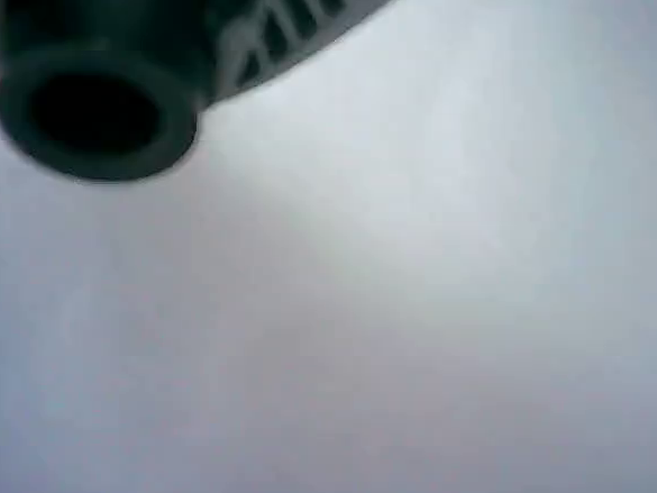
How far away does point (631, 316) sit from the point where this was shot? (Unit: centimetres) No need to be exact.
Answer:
16 cm
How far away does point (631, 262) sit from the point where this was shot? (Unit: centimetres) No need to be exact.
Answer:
15 cm
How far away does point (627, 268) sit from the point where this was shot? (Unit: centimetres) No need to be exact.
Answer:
15 cm
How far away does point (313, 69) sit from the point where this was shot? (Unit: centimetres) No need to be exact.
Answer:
13 cm
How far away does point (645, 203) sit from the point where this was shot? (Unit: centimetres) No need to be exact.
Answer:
15 cm
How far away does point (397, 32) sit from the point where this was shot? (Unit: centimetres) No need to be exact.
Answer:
13 cm
